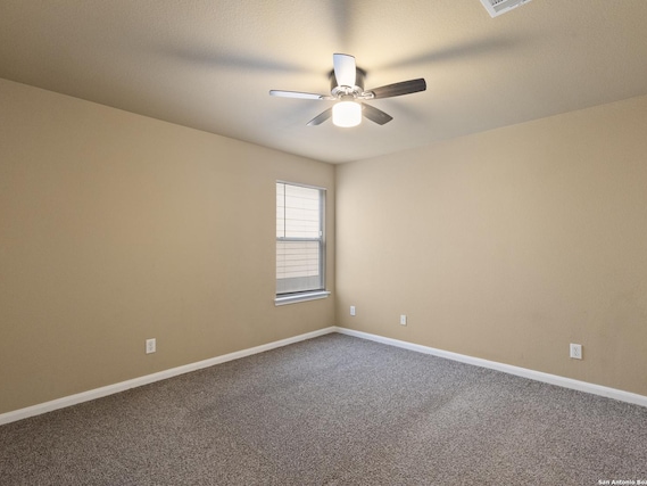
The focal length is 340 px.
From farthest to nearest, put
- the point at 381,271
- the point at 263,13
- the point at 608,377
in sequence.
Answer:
the point at 381,271, the point at 608,377, the point at 263,13

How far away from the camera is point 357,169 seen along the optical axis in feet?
15.2

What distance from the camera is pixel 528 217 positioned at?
3.19 metres

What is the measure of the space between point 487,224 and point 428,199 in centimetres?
73

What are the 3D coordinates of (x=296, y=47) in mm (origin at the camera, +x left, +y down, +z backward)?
(160, -1163, -2022)

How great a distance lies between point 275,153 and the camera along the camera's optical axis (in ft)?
13.7

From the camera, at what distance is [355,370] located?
3.39 meters

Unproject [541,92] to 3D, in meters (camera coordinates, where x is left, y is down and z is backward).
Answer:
(-1.69, -1.16, -2.57)

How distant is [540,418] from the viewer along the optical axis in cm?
241

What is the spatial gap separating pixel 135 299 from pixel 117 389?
760 millimetres

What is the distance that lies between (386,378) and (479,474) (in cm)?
137

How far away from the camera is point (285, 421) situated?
2422 mm

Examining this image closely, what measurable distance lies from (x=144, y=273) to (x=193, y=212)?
0.75 metres

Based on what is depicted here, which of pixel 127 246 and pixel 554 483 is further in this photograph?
pixel 127 246

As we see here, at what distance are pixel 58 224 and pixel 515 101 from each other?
148 inches

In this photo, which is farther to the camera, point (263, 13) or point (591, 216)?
point (591, 216)

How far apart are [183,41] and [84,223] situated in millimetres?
1725

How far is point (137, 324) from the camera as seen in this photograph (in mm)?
3088

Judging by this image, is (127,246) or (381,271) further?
(381,271)

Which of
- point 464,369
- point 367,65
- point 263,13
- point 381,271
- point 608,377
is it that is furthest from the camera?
point 381,271

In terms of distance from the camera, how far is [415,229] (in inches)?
159

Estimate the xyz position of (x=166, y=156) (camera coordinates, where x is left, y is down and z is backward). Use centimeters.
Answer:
(150, -83, -328)

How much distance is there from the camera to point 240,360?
3.73 meters
